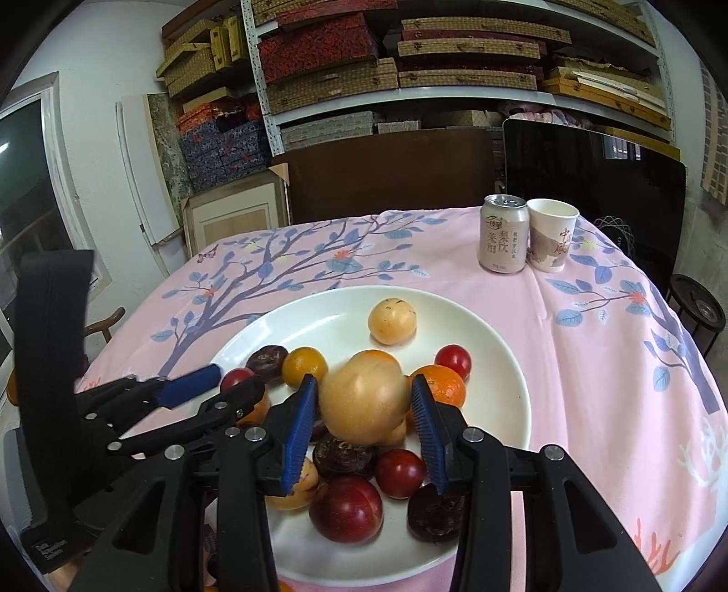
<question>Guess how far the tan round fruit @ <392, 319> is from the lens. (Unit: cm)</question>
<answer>24.0 cm</answer>
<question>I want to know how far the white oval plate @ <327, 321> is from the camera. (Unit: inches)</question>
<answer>11.0 in</answer>
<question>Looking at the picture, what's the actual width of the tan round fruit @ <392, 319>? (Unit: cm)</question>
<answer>4.3 cm</answer>
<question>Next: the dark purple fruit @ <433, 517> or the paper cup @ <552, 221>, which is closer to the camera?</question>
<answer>the dark purple fruit</answer>
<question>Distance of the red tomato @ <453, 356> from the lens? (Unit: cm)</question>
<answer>19.9 cm</answer>
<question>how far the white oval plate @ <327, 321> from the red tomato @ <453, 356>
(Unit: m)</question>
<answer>0.132 m</answer>
